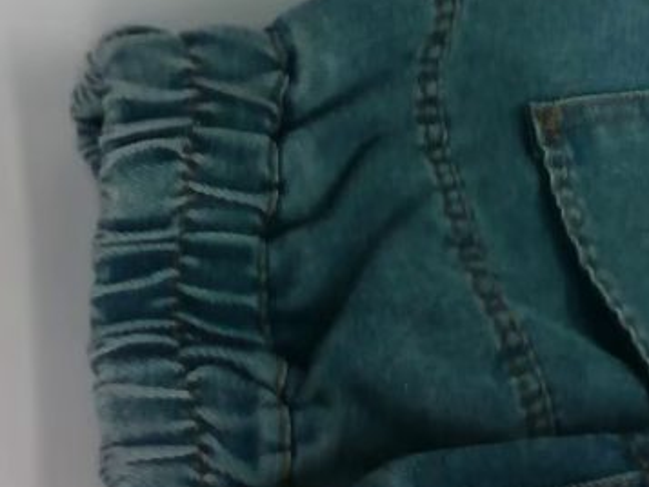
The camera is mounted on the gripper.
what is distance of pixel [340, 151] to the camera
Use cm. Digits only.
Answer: 25.0
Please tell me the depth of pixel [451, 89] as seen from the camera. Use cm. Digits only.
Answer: 27.6
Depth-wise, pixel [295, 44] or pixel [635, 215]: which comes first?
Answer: pixel [295, 44]
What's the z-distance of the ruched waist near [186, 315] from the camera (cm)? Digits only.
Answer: 21.9
